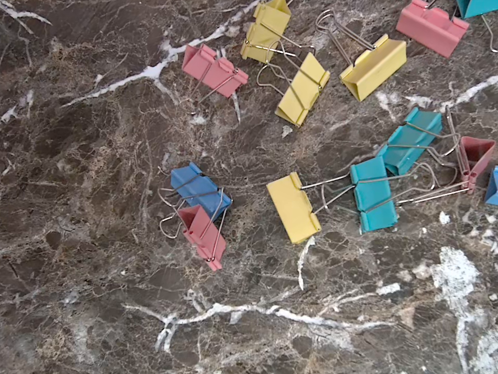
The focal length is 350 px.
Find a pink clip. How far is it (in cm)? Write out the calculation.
Position in the image: (427, 25)
Edges: (403, 10), (459, 41)
Apparent size = √((459 − 403)² + (41 − 10)²) = 64 px
Real size ≈ 5.0 cm
Distance = focal length × real size / apparent size = 350 × 5.0 / 64 = 27.3 cm
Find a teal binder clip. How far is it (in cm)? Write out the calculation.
Position in the image: (368, 174)
Edges: (365, 161), (380, 228)
Apparent size = √((380 − 365)² + (228 − 161)²) = 69 px
Real size ≈ 5.1 cm
Distance = focal length × real size / apparent size = 350 × 5.1 / 69 = 25.9 cm
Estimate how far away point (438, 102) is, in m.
0.287
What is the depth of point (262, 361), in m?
0.286
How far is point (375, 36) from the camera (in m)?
0.303
